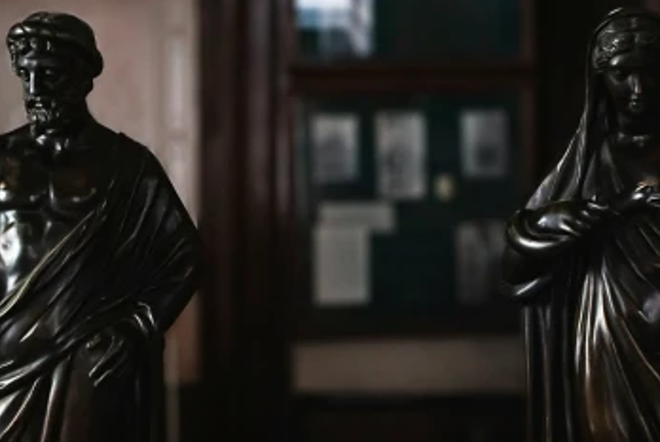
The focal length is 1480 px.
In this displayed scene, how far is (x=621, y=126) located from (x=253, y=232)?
1788 mm

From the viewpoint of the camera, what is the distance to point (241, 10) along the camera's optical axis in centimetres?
386

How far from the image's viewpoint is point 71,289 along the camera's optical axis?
6.83 ft

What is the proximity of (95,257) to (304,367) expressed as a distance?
183 cm

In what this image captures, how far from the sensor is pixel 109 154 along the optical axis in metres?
2.15

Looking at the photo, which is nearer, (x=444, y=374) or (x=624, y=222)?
(x=624, y=222)

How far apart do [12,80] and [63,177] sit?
1966mm

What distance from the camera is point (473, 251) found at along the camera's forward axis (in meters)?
3.89

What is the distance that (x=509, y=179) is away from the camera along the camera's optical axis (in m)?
3.87

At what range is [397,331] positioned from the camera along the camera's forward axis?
3.89 m

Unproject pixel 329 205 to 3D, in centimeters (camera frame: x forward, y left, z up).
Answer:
(390, 0, 4)

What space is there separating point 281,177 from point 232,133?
17cm

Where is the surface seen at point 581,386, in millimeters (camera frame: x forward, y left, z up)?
(2126, -363, -238)

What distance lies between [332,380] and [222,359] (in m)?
0.29

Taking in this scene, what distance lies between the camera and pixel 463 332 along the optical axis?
388 cm

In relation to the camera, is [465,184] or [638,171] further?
[465,184]

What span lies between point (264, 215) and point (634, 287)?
185cm

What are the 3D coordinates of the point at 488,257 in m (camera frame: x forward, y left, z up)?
(3.89, -0.42, -0.09)

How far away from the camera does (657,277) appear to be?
2106mm

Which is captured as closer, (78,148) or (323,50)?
(78,148)

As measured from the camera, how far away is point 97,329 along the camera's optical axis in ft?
6.78
